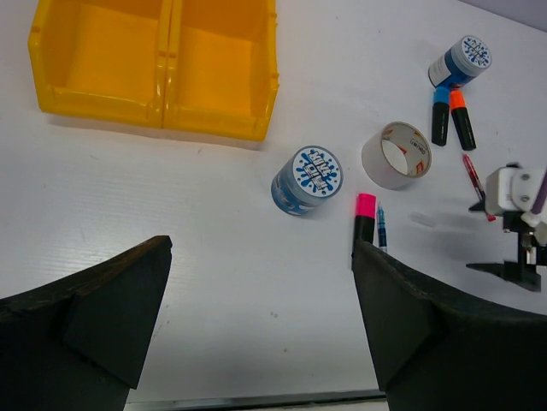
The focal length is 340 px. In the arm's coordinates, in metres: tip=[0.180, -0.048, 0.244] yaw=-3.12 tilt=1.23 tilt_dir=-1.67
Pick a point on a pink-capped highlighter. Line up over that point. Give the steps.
Pink-capped highlighter: pixel (365, 211)
Spot straight below the gripper: (196, 289)
Offset right in the picture ≈ 0.208 m
Offset up in the picture ≈ 0.106 m
Picture right, in the arm's axes = (cos(yaw), sin(yaw)) = (cos(-3.12), sin(-3.12)) = (-1.000, -0.022)
Picture up, in the arm's axes = (-sin(yaw), cos(yaw)) = (0.022, -1.000)
Move = offset right × picture right + offset up × picture up = 0.208 × (-1.000, -0.022) + 0.106 × (0.022, -1.000) = (-0.206, -0.111) m
New position = tip + move = (0.180, -0.048) + (-0.206, -0.111) = (-0.026, -0.159) m
Length of the move = √((-0.206)² + (-0.111)²) = 0.234 m
Lined up before moving (within 0.02 m)? 0.234 ≥ 0.02, so no
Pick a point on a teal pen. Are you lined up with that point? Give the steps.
Teal pen: pixel (380, 218)
Spot straight below the gripper: (196, 289)
Offset right in the picture ≈ 0.239 m
Offset up in the picture ≈ 0.103 m
Picture right, in the arm's axes = (cos(yaw), sin(yaw)) = (cos(-3.12), sin(-3.12)) = (-1.000, -0.022)
Picture up, in the arm's axes = (-sin(yaw), cos(yaw)) = (0.022, -1.000)
Move = offset right × picture right + offset up × picture up = 0.239 × (-1.000, -0.022) + 0.103 × (0.022, -1.000) = (-0.237, -0.108) m
New position = tip + move = (0.180, -0.048) + (-0.237, -0.108) = (-0.057, -0.156) m
Length of the move = √((-0.237)² + (-0.108)²) = 0.260 m
Lined up (within 0.02 m)? 0.260 ≥ 0.02, so no
